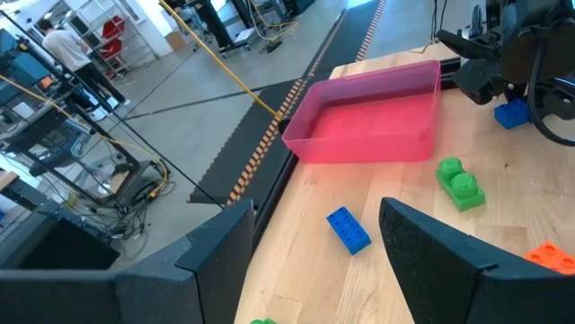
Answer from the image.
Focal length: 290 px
Which of the blue block @ [348, 229] or the orange block @ [548, 256] does not have the other one to its left, from the camera's view?
The blue block.

After rotating the image 180 degrees, is the green block @ [458, 183] on the right or left of the orange block @ [548, 256]?
Right.

If the image is rotated 180 degrees, which side of the green block @ [458, 183] does the blue block @ [348, 229] end up on: left or right?
Right.

If y grows downward from the top of the photo, does the orange block @ [548, 256] have a bigger y than the green block @ [458, 183]?
Yes.

